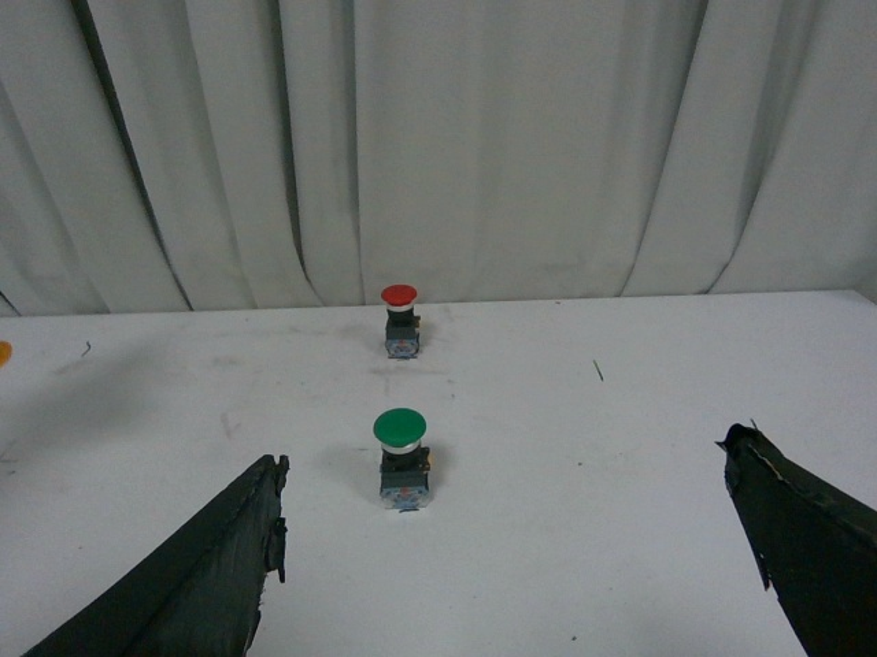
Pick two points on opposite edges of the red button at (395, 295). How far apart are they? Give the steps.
Actual size ≈ 3.6 cm
Opposite edges: (381, 295), (415, 295)
Size in the image = 415 − 381 = 34 px
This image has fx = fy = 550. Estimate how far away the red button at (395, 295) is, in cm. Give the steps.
Depth = focal length × actual size ÷ size in the image = 550 × 3.6 ÷ 34 = 58.2 cm
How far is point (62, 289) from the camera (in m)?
0.68
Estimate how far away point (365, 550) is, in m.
0.39
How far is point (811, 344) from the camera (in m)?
0.61
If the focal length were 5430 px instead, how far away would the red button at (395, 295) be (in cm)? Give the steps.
Depth = focal length × actual size ÷ size in the image = 5430 × 3.6 ÷ 34 = 574.9 cm
